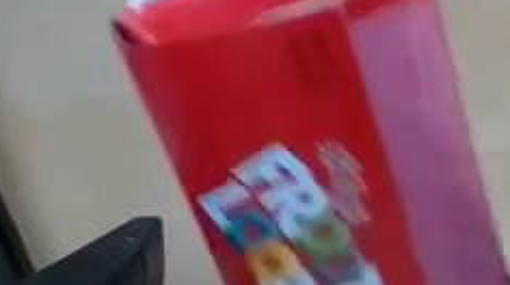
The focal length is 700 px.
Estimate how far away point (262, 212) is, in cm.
10.5
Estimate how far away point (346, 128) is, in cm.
9.7
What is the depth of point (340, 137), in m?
0.098
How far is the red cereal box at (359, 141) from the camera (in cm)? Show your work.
Real size: about 4.2 cm
Edges: (189, 198), (462, 107)
Size in pixels = sqrt((462 - 189)^2 + (198 - 107)^2) = 288 px
Distance from the camera = focal length * real size / size in pixels = 700 * 4.2 / 288 = 10.2 cm
